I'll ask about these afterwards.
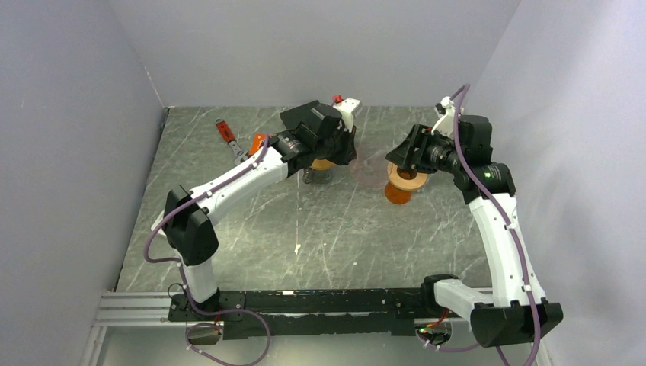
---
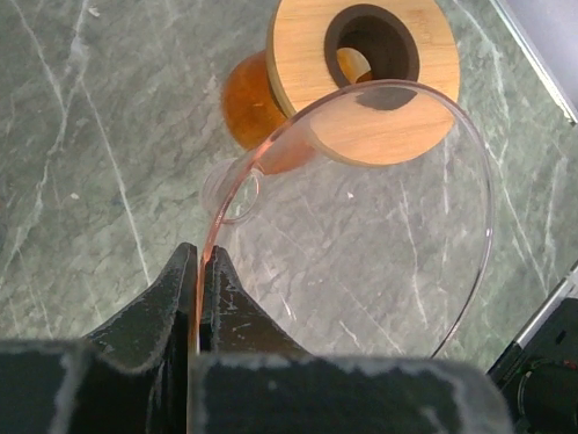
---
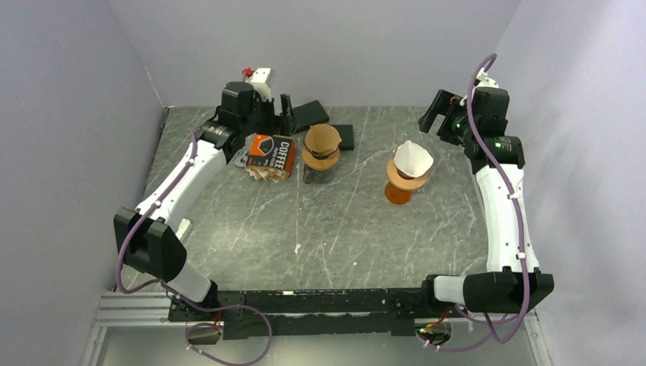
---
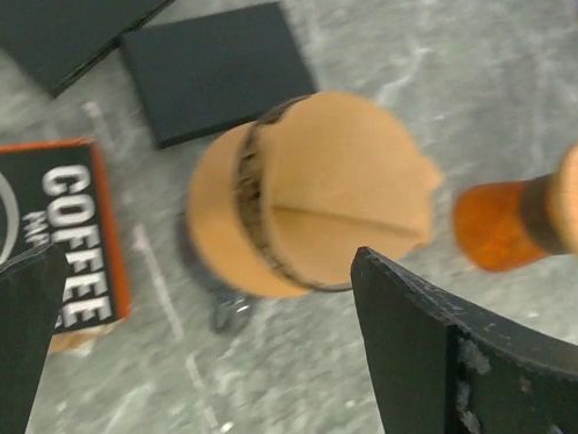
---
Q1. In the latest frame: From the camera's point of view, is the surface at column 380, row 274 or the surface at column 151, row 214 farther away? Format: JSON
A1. {"value": "surface at column 151, row 214"}

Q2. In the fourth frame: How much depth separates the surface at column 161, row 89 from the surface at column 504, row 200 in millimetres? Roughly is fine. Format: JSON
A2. {"value_mm": 72}

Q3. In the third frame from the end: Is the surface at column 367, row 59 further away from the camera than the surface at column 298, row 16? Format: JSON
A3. {"value": true}

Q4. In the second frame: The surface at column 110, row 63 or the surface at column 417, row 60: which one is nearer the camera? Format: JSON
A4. {"value": "surface at column 417, row 60"}

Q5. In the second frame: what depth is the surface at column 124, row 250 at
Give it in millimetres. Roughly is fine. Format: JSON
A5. {"value_mm": 355}

